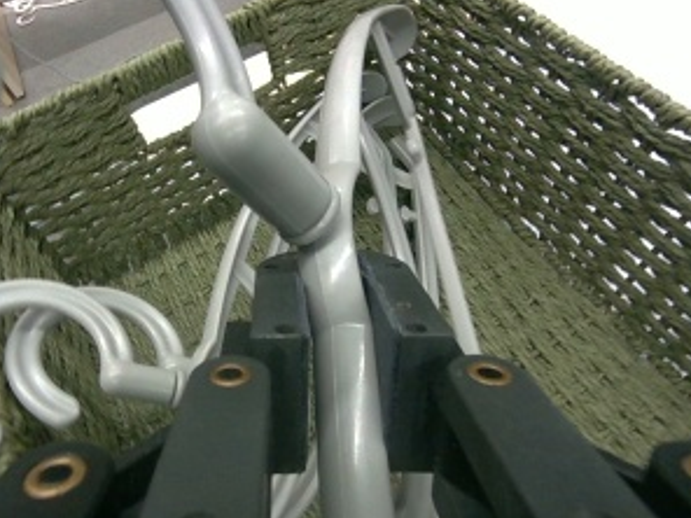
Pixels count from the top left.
How far is the surface at (85, 183) from me, looking through this camera? 26.0 centimeters
What depth would a depth sensor at the camera report for the surface at (40, 157)? 23.7 centimeters
how far the surface at (612, 516) from the surface at (377, 414) 3.8 centimeters
Next: the surface at (612, 516) or the surface at (507, 313), which is closer to the camera? The surface at (612, 516)
Find the distance between the surface at (465, 243) and the camera. 30.0 centimeters
camera to the surface at (388, 400) distance pls 8.1 centimeters
